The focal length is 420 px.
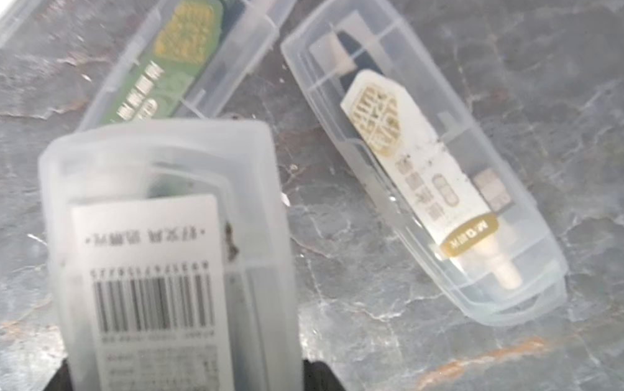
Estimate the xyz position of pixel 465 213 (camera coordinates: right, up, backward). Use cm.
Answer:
(5.4, -0.5, -18.2)

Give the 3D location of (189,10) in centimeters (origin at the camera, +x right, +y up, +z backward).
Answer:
(-4.8, 6.8, -15.5)

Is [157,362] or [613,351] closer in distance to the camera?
[157,362]

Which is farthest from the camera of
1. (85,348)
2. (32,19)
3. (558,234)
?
(558,234)

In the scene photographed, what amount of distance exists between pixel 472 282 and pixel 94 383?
0.499 feet

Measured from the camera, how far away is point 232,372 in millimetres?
73

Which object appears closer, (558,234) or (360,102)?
(360,102)

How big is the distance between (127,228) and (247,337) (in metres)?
0.03

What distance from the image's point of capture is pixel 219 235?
6.9cm

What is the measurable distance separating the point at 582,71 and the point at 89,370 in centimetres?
20.5

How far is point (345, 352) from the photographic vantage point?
0.667 feet

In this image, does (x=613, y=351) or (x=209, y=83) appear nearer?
(x=209, y=83)

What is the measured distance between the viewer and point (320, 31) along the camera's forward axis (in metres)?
0.18

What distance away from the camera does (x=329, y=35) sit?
181 millimetres

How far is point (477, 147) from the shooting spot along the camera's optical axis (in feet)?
0.63

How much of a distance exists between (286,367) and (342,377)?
0.440ft

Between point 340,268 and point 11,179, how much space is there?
15.8 cm

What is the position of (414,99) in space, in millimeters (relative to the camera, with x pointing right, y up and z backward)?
(40, 38, -190)

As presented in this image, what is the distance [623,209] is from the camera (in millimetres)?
208

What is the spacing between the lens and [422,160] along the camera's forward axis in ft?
0.58

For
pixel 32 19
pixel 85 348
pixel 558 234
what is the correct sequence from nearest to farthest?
pixel 85 348 < pixel 32 19 < pixel 558 234

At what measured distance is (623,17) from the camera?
19.5 centimetres

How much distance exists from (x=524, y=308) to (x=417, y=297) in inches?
1.45
